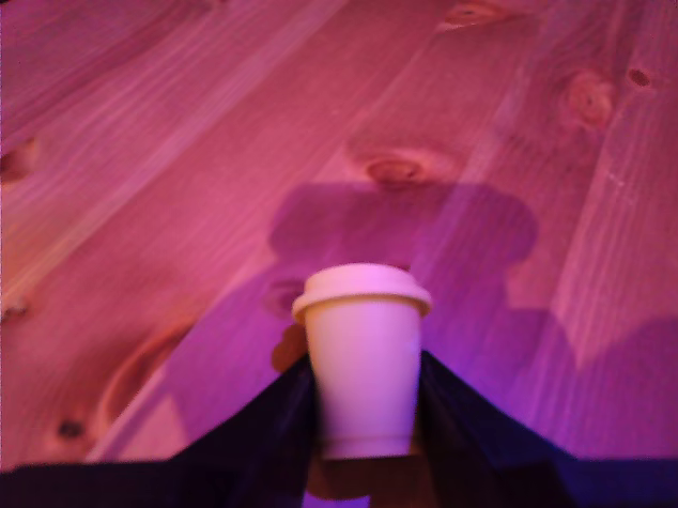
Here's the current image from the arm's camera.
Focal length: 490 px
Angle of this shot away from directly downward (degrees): 34
